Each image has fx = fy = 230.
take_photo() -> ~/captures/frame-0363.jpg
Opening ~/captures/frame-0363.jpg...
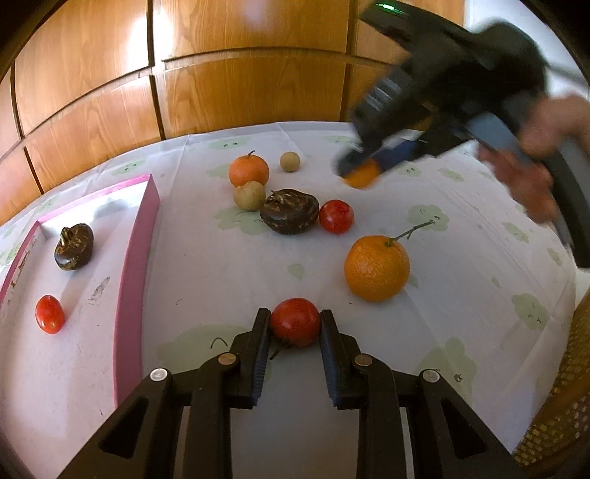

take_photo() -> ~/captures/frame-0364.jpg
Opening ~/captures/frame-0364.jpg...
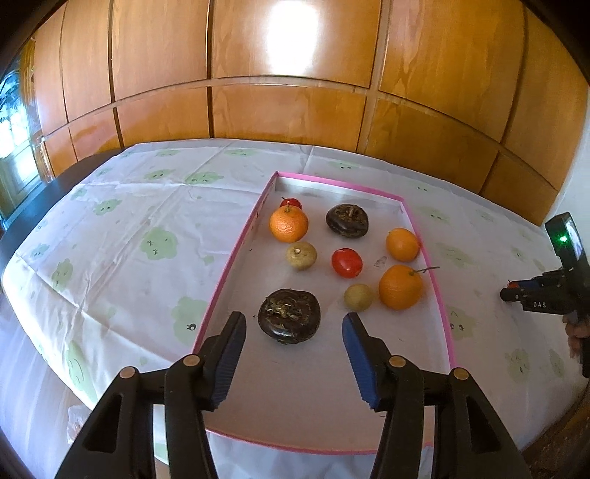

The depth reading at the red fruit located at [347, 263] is twenty centimetres.
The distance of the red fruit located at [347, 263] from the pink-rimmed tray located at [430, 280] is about nine centimetres.
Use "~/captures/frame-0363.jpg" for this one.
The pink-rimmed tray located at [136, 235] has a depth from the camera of thirteen centimetres.
